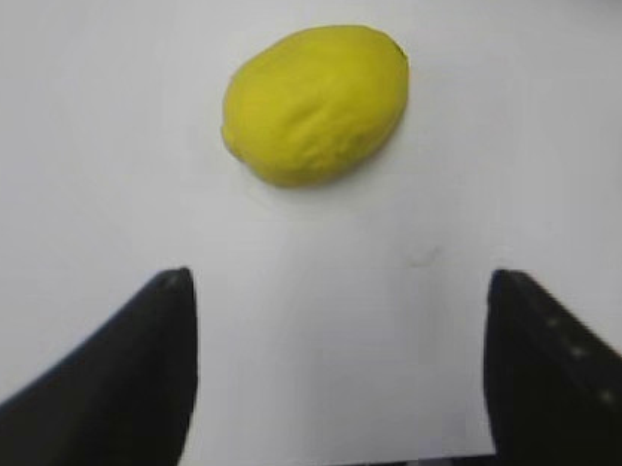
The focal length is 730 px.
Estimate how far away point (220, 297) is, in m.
0.344
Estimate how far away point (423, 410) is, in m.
0.334
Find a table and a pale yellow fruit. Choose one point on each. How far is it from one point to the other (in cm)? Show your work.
Table: pixel (26, 15), depth ≈ 36.7 cm
Pale yellow fruit: pixel (316, 106), depth ≈ 29.3 cm
Difference across the image ≈ 15.4 cm
Depth difference = 36.7 − 29.3 = 7.4 cm
Total distance = √(difference across the image² + depth difference²) = √(15.4² + 7.4²) = 17.1 cm
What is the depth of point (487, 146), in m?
0.348
